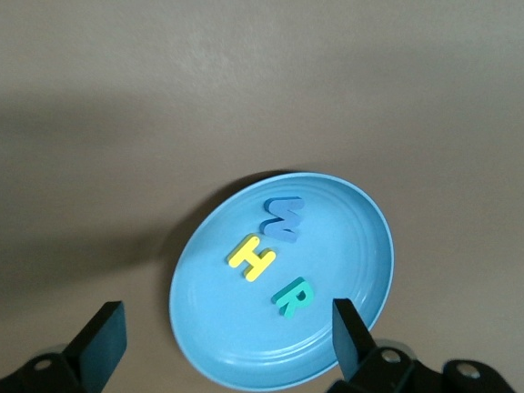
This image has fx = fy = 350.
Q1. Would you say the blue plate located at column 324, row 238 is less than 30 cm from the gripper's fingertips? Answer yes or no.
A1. Yes

